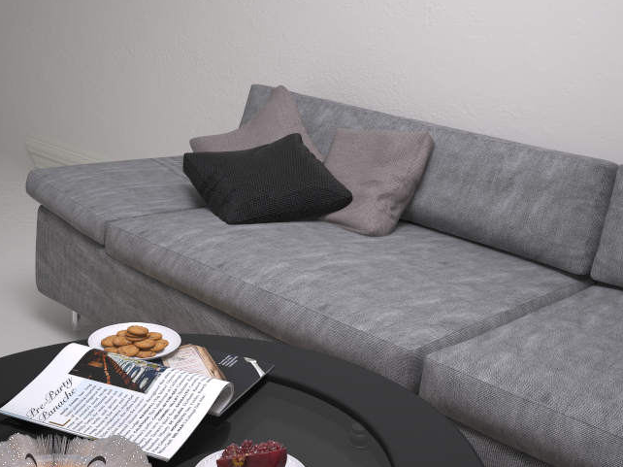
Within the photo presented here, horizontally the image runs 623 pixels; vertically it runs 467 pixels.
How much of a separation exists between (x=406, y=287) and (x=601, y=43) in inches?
42.7

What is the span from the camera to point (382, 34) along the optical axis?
3.13 meters

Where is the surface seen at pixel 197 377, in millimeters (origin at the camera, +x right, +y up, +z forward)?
(-187, -236, 1447)

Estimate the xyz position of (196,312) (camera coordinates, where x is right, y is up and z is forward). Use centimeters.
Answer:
(-29, -20, 225)

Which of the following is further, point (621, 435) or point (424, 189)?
point (424, 189)

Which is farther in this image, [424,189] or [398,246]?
[424,189]

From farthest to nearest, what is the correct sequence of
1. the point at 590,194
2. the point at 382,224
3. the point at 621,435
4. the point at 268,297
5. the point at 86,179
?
the point at 86,179, the point at 382,224, the point at 590,194, the point at 268,297, the point at 621,435

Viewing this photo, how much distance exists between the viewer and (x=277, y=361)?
1639 mm

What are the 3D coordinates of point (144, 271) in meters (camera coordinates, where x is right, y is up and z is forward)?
(-0.45, -0.10, 2.37)

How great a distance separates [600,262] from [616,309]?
24 centimetres

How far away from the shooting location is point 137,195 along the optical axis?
266cm

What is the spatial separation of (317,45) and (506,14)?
2.79 ft

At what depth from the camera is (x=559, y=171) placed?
2.34m

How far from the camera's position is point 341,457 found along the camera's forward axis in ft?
4.41

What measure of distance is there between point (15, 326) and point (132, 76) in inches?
68.5

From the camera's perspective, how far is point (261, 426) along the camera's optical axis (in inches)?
55.9

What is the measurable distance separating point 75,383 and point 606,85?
1852 millimetres

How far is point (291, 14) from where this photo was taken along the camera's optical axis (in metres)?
3.43

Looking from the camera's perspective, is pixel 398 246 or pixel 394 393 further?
pixel 398 246

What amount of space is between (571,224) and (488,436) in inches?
33.3

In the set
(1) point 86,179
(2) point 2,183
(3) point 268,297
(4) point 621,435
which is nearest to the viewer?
(4) point 621,435

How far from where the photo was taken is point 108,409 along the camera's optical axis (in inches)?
54.8

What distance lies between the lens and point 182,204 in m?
2.69
